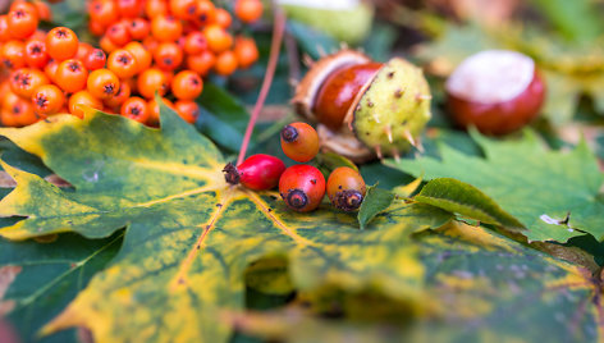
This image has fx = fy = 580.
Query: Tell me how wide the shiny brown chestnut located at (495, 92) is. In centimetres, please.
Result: roughly 3.3 cm
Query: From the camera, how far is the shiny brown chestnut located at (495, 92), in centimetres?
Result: roughly 22.9 cm
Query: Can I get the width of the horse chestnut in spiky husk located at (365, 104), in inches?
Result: roughly 1.7 in
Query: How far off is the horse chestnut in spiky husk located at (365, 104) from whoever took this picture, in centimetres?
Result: roughly 18.1 cm
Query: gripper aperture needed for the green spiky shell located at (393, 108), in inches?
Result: roughly 1.2 in
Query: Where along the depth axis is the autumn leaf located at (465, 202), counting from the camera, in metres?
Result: roughly 0.146 m
